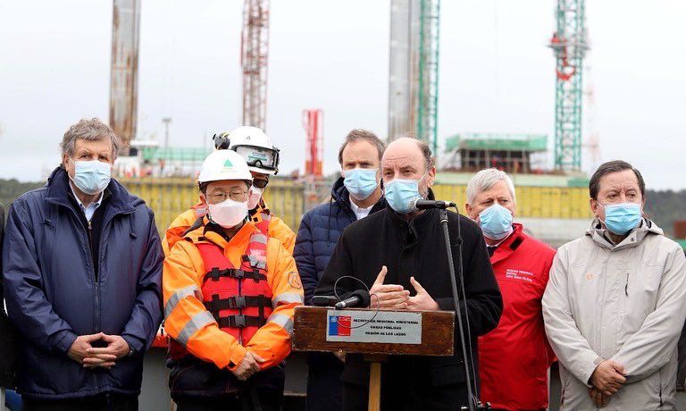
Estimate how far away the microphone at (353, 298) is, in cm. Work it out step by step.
Edges: (334, 305), (370, 303)
Physical span parallel to the image plane ≈ 16.4 cm
Span in pixels = √((370 - 334)² + (305 - 303)²) = 36 px
Focal length ≈ 950 px
Depth = focal length · physical span / span in pixels = 950 · 16.4 / 36 = 432.8 cm
